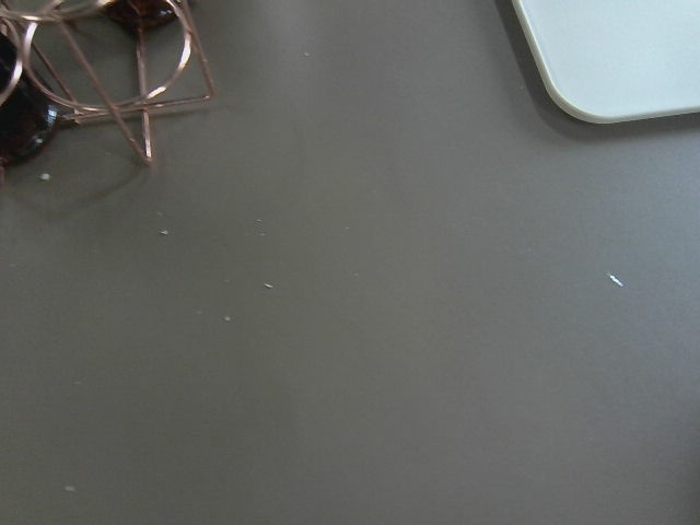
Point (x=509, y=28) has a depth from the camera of 36.8 centimeters.
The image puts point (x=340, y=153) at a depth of 32.5 centimeters.
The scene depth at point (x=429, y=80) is 34.8 centimeters.
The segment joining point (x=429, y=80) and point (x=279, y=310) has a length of 18.8 centimeters.
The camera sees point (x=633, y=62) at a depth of 35.9 centimeters.
